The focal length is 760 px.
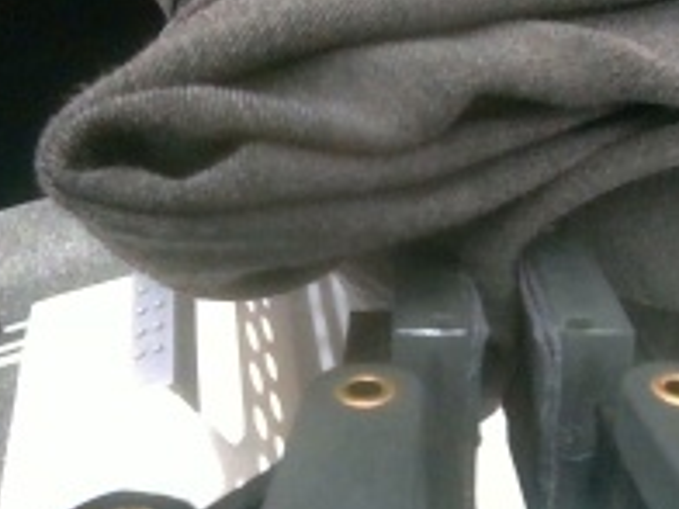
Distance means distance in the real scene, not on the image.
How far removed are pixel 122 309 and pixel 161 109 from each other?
0.23 meters

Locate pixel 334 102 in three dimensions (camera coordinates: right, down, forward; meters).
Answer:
(0.000, -0.016, 0.080)

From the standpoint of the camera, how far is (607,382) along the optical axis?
75 mm

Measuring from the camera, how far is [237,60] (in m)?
0.08

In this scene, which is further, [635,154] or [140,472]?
[140,472]

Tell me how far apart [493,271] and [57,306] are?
0.26 metres

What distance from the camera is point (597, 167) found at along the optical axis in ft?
0.28

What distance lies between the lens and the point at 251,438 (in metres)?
0.19

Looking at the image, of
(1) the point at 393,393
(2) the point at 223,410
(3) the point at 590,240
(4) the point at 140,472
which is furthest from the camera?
(4) the point at 140,472

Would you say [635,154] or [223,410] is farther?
[223,410]

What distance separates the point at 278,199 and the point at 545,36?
3.3 cm

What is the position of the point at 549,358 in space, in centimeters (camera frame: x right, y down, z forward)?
(2.2, 1.1, 7.7)

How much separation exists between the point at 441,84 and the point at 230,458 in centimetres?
12.1

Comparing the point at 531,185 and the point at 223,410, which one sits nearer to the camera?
the point at 531,185

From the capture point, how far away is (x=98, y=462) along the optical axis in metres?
0.26

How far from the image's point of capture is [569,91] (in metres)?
0.08

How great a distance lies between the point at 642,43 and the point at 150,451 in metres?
0.22

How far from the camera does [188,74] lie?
0.264ft

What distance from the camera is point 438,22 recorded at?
0.252ft

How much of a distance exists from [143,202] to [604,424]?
0.05 meters

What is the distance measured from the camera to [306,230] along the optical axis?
0.284ft

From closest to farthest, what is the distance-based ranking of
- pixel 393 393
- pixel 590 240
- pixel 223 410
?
1. pixel 393 393
2. pixel 590 240
3. pixel 223 410

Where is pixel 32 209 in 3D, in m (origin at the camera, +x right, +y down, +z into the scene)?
(-0.614, -0.093, 1.570)
